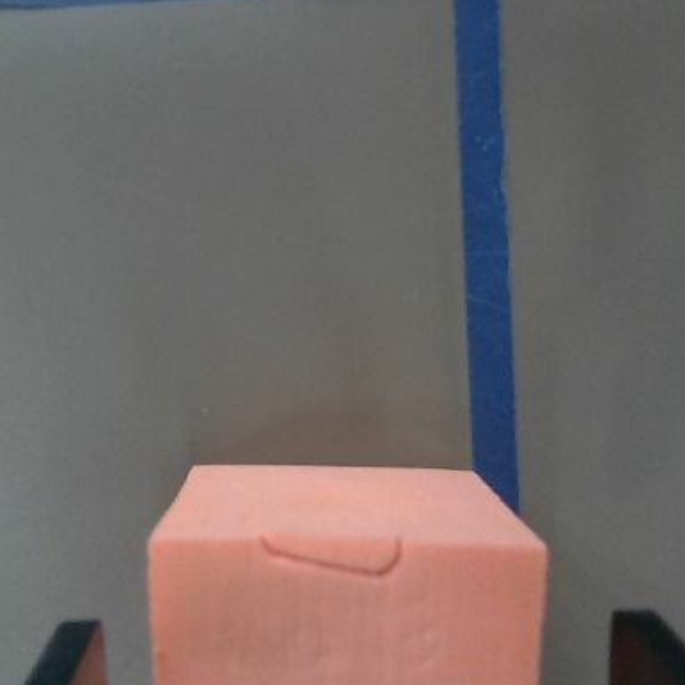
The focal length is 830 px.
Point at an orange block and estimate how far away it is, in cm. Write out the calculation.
Location: (347, 614)
Endpoints: (151, 614), (541, 614)
Size in pixels = 541 − 151 = 390 px
True size ≈ 5.9 cm
Distance = focal length × true size ÷ size in pixels = 830 × 5.9 ÷ 390 = 12.6 cm
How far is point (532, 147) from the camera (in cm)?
17.9
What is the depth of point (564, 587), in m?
0.184
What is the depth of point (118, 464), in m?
0.183
